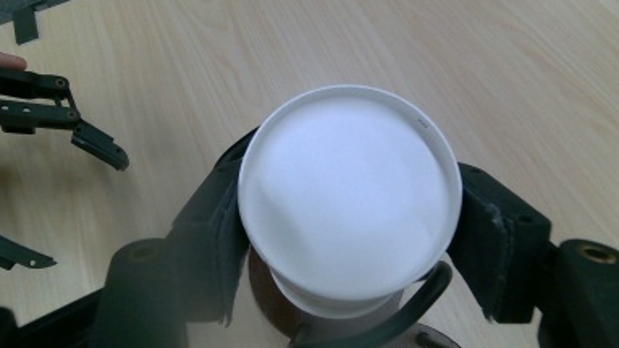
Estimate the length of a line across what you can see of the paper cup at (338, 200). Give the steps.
Physical size ~ 5.2 cm
Endpoints: (259, 251), (442, 134)
Apparent size = sqrt((442 - 259)**2 + (251 - 134)**2) = 217 px
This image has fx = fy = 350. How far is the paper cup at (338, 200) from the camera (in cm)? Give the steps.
Depth = focal length * physical size / apparent size = 350 * 5.2 / 217 = 8.4 cm
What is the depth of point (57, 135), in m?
0.299
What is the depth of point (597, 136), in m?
0.271
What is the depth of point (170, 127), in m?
0.297
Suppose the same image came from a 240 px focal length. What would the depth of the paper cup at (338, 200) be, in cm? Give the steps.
Depth = focal length * physical size / apparent size = 240 * 5.2 / 217 = 5.8 cm
